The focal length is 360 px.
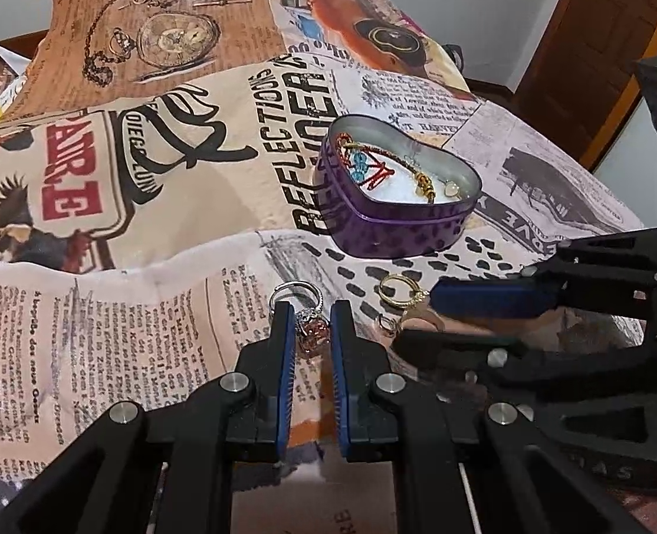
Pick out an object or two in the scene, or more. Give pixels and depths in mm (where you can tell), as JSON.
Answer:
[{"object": "silver ring", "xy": [297, 285]}, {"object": "purple heart-shaped tin", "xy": [396, 231], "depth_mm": 174}, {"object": "cloth", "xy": [107, 290], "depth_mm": 149}, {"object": "pale stone", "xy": [396, 290], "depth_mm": 176}, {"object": "reddish stone", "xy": [312, 333], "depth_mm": 137}]

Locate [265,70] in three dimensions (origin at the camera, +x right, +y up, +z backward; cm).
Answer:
(-5.8, 18.2, -30.0)

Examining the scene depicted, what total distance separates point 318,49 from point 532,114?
1954 millimetres

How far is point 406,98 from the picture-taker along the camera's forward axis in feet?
1.04

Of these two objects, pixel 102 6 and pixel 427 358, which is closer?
pixel 427 358

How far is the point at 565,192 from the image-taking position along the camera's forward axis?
0.28 metres

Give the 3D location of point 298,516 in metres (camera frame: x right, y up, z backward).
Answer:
(-0.008, -0.081, -0.096)

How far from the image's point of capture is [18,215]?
14.9 centimetres

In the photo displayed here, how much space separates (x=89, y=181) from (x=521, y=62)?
7.893 ft

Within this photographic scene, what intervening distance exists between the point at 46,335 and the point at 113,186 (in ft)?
0.36

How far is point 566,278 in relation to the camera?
0.13 m

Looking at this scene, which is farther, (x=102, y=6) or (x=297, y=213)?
(x=102, y=6)

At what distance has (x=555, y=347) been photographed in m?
0.15

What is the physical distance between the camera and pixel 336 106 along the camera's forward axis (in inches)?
11.27

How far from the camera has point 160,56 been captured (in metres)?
0.41

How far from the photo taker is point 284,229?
0.17 metres

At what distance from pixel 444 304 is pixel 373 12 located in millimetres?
722

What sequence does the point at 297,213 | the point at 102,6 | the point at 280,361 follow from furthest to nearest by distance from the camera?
the point at 102,6 > the point at 297,213 > the point at 280,361
